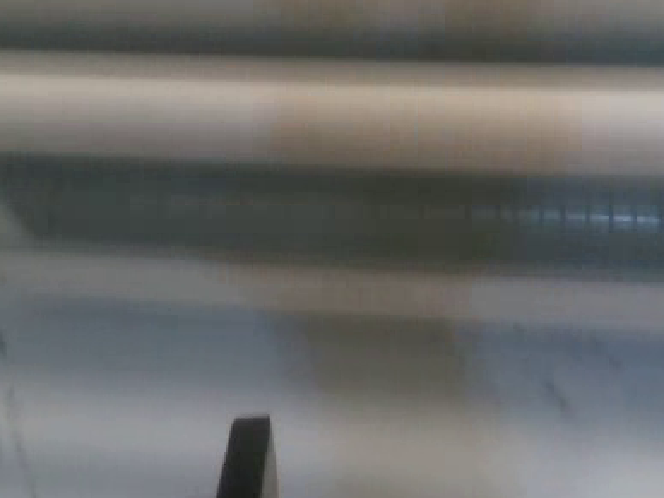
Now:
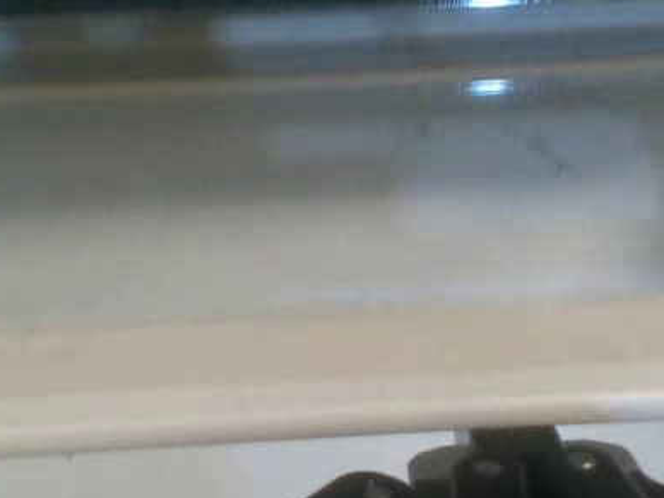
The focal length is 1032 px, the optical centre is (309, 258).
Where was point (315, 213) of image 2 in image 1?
[363, 408]
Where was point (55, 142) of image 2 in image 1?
[187, 332]
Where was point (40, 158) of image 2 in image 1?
[174, 342]
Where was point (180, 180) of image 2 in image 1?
[269, 370]
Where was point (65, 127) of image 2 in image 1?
[195, 321]
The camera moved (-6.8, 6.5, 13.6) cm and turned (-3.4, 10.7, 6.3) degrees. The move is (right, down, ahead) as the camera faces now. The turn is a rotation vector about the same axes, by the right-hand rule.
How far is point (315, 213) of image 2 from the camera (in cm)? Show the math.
Match in image 1: (363, 408)
Lens distortion: small
Without the rotation = (363, 408) rotated by (3.4, -10.7, -6.3) degrees = (183, 350)
Shift in y = 350 - 213 = 137 px
Pixels from centre = 350 - 258 = 92 px
Depth = (focal length * move down - pixels from centre * move ahead) / shift = (1032 * 6.5 - 92 * 13.6) / 137 = (6708 - 1251.2) / 137 = 5456.8 / 137 = 39.8 cm
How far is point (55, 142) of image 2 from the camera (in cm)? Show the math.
Match in image 1: (187, 332)
Lens distortion: small
Without the rotation = (187, 332) rotated by (3.4, -10.7, -6.3) degrees = (-8, 297)
Shift in y = 297 - 142 = 155 px
Pixels from centre = 297 - 258 = 39 px
Depth = (focal length * move down - pixels from centre * move ahead) / shift = (1032 * 6.5 - 39 * 13.6) / 155 = (6708 - 530.4) / 155 = 6177.6 / 155 = 39.9 cm
